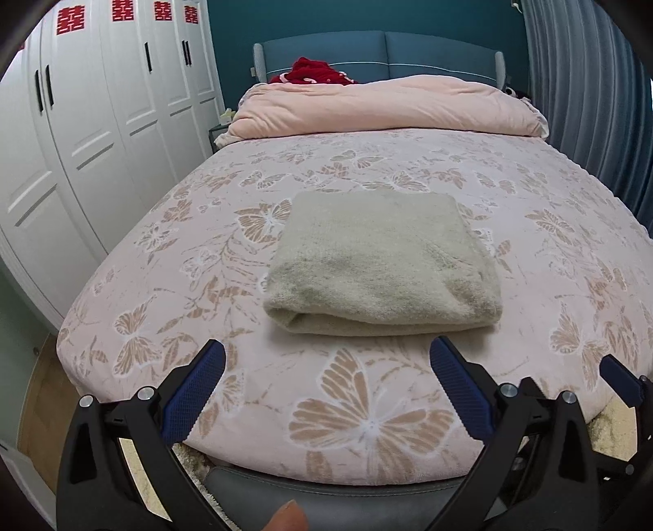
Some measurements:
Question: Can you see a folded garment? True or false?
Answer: true

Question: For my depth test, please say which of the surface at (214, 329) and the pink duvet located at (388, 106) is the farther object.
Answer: the pink duvet located at (388, 106)

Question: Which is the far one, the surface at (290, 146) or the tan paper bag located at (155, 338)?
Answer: There isn't a tan paper bag in this view.

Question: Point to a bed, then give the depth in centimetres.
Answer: (163, 286), 34 cm

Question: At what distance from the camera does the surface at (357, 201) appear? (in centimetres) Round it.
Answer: approx. 34 cm

